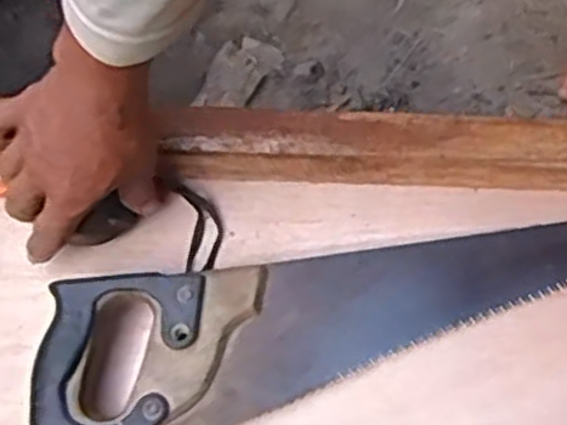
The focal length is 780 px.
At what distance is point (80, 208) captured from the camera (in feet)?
1.870

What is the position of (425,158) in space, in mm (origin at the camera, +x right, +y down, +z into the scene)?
(105, -40, 569)

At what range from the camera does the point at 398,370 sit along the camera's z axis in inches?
22.66

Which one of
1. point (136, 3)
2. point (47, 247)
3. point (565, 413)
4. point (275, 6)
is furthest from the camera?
point (275, 6)

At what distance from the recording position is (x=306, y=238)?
0.617 meters

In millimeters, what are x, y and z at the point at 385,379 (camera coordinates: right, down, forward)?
(76, 124, 575)

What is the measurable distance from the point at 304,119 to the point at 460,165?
0.388 ft

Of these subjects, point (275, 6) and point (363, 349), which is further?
point (275, 6)

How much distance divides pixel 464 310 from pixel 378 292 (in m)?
0.065

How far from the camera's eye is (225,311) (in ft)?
1.898

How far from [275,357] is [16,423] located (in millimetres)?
185

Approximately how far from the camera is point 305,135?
0.581 m

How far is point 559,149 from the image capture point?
54.3cm

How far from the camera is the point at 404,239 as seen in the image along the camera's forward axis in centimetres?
60.3

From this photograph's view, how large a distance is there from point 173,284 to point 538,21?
0.517 metres

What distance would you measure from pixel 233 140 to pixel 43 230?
0.462ft

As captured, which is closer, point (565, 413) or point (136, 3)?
point (136, 3)

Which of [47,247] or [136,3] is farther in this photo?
[47,247]

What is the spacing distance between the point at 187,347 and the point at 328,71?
397 millimetres

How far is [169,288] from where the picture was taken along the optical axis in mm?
583

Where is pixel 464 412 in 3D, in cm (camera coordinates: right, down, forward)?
(13.1, 14.6, 55.2)

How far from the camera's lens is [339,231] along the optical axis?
614 millimetres

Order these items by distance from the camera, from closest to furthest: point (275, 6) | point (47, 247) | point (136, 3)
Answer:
point (136, 3), point (47, 247), point (275, 6)
